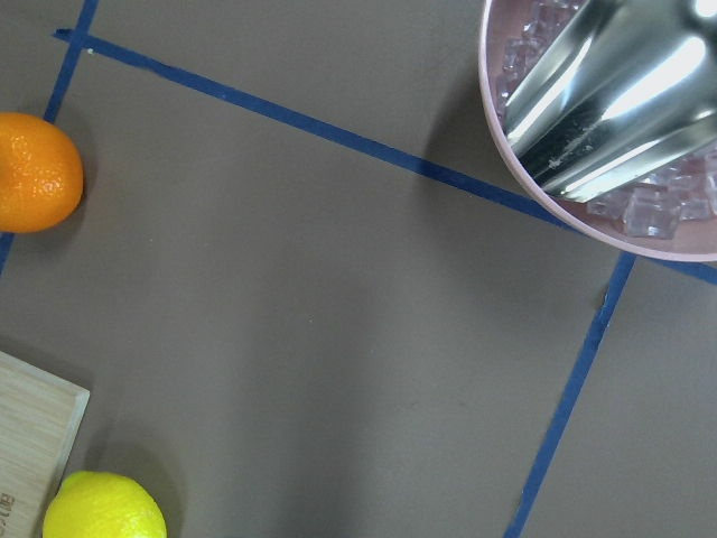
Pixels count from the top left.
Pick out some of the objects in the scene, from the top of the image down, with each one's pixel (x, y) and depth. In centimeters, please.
clear ice cube: [522, 55], 30.5 cm
clear ice cube: [506, 83], 29.2 cm
metal cocktail shaker: [627, 89], 26.8 cm
orange fruit: [42, 168], 32.3 cm
clear ice cube: [661, 177], 28.9 cm
clear ice cube: [689, 183], 29.1 cm
clear ice cube: [612, 205], 29.5 cm
clear ice cube: [695, 205], 29.2 cm
clear ice cube: [649, 212], 29.3 cm
wooden board: [42, 413], 36.6 cm
yellow lemon: [87, 503], 33.0 cm

